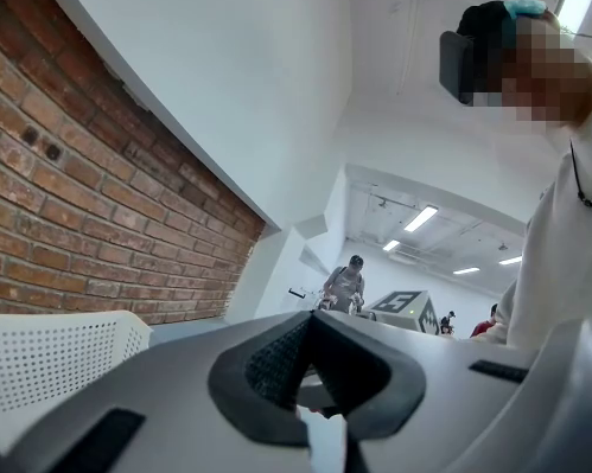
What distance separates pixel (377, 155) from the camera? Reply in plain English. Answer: Estimated at 103.3 cm.
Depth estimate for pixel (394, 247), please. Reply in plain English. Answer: 431.3 cm.
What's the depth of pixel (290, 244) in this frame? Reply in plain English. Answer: Maybe 116.3 cm.
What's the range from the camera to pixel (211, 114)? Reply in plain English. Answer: Pixel (211, 114) sits about 40.7 cm away.
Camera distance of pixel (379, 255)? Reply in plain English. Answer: 450.2 cm or so.
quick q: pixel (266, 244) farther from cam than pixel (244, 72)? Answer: yep
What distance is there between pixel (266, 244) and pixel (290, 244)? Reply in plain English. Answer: I'd say 15.3 cm.
